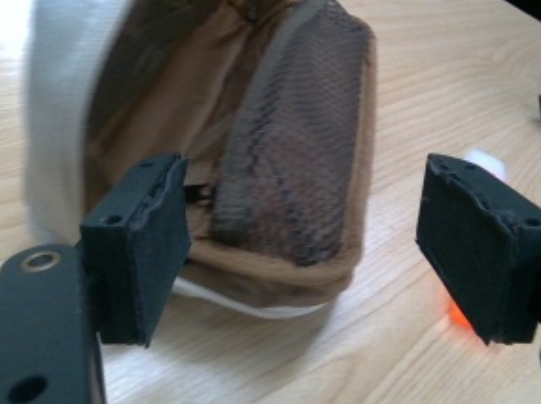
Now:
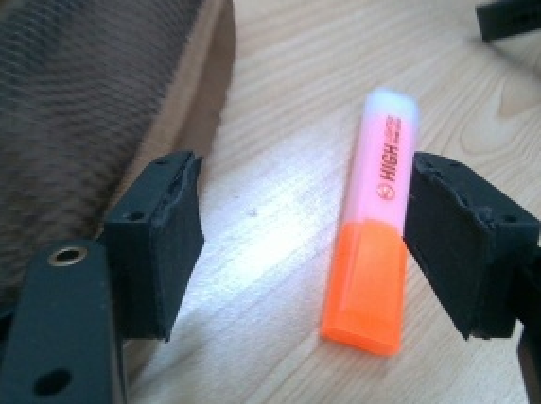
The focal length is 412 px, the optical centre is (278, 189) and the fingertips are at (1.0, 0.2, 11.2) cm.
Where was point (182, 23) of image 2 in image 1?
[352, 85]
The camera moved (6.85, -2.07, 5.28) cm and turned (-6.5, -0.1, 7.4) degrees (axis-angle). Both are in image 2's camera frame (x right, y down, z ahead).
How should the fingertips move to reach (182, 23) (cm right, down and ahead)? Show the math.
In image 1: (352, 85)
Lens distortion: small
With the camera's turn undone = (352, 85) rotated by (6.5, 0.1, -7.4) degrees = (338, 24)
Shift in x = 338 − 182 = 156 px
Pixels from centre = 338 − 278 = 60 px
Depth = (focal length × move right − pixels from centre × move ahead) ÷ shift = (412 × 6.85 − 60 × 5.28) ÷ 156 = (2822.2 − 316.8) ÷ 156 = 2505.4 ÷ 156 = 16.1 cm
Right of the camera = (x − centre x) × depth ÷ focal length = (182 − 278) × 16.1 ÷ 412 = -3.8 cm
Down from the camera = (y − centre y) × depth ÷ focal length = (23 − 189) × 16.1 ÷ 412 = -6.5 cm
Offset = (right, down, depth) − fingertips = (-3.8, -6.5, 16.1) − (1.0, 0.2, 11.2) = (-4.8, -6.7, 4.9) cm
Is that point where the fingertips would close? no
